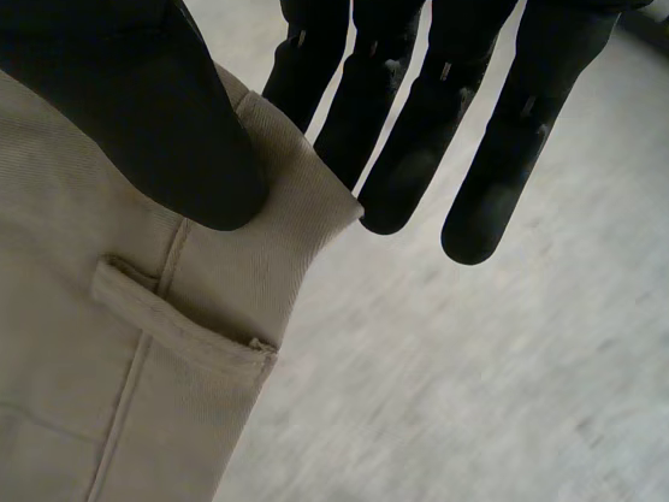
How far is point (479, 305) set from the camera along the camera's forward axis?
645 mm

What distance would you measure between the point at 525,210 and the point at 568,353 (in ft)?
0.770

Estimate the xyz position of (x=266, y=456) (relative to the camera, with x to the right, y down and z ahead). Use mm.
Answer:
(-72, 219, 502)

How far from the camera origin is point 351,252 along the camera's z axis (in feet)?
2.140

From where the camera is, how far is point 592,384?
2.006ft

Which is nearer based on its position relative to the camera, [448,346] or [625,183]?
[448,346]

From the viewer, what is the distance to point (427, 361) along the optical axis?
1.933ft

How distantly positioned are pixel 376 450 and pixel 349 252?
0.835ft

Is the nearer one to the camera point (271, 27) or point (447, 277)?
point (447, 277)

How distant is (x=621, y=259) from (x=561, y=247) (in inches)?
3.84

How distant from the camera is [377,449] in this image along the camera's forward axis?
1.721 feet

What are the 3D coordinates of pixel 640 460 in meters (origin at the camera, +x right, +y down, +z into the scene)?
(0.364, 0.249, 0.568)

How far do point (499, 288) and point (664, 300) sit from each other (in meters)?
0.259

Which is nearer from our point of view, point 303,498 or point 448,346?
point 303,498

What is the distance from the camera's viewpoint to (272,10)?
89.7 cm

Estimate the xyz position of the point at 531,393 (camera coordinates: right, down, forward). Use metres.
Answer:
(0.243, 0.176, 0.591)

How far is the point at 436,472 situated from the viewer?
522 mm

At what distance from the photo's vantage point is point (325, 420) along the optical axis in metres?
0.531

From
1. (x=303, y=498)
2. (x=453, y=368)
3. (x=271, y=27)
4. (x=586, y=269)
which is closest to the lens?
(x=303, y=498)

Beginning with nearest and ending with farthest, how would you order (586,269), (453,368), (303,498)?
1. (303,498)
2. (453,368)
3. (586,269)

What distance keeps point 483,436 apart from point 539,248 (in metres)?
0.305

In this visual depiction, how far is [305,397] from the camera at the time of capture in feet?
1.774

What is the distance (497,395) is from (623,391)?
6.91 inches
